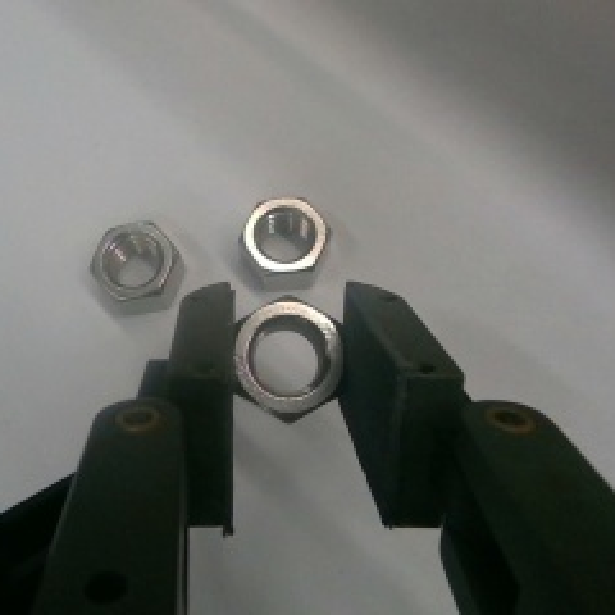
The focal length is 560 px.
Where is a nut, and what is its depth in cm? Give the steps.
Location: (137, 267)
Endpoints: (111, 229), (166, 306)
Size in pixels = √((166 − 111)² + (306 − 229)²) = 95 px
Actual size ≈ 2.4 cm
Depth = focal length × actual size / size in pixels = 560 × 2.4 / 95 = 14.1 cm
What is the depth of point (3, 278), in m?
0.153
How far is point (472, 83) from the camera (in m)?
0.162
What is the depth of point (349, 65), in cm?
16.8
